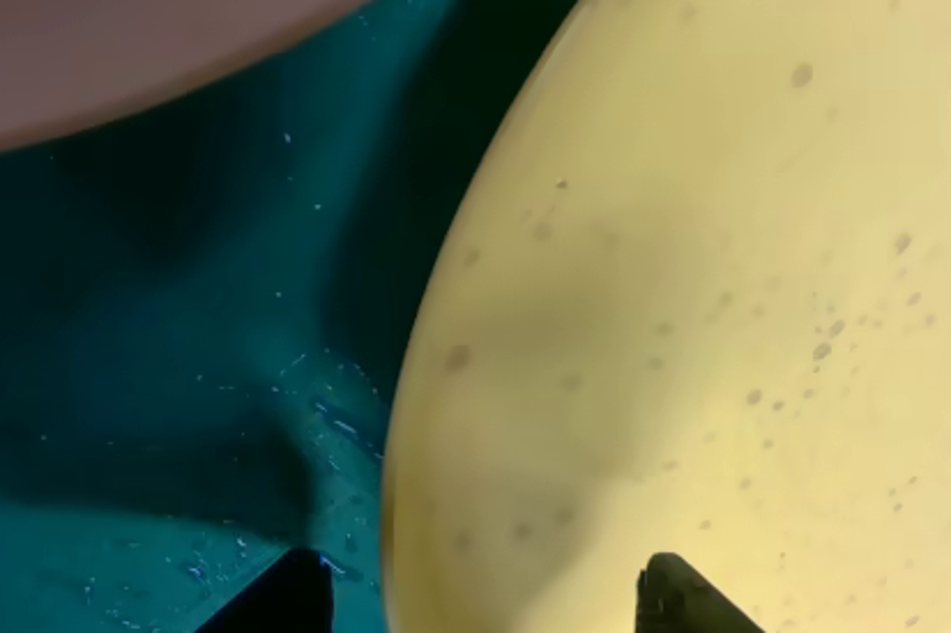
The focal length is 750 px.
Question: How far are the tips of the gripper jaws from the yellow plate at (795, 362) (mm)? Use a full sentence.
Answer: The yellow plate at (795, 362) sits 65 mm from the gripper's fingertips.

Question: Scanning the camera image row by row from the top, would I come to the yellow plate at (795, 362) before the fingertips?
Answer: Yes.

